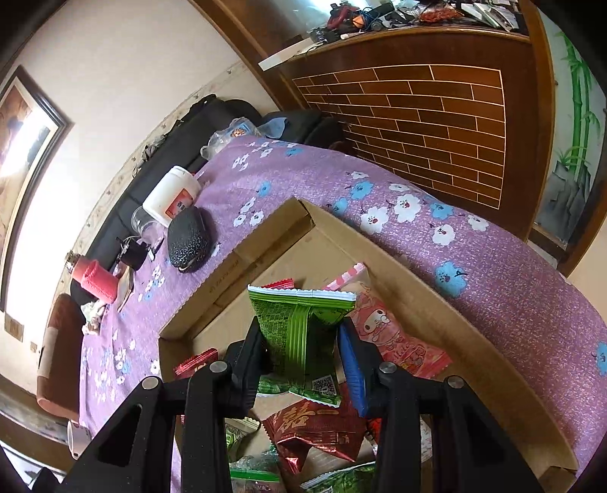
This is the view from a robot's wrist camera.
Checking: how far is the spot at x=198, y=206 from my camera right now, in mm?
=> 388 millimeters
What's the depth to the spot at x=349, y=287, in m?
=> 0.156 meters
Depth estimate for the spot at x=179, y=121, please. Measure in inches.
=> 45.3 inches
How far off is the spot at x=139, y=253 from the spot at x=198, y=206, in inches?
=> 8.4 inches
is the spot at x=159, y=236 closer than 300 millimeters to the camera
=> no
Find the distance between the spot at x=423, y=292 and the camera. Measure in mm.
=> 111 millimeters
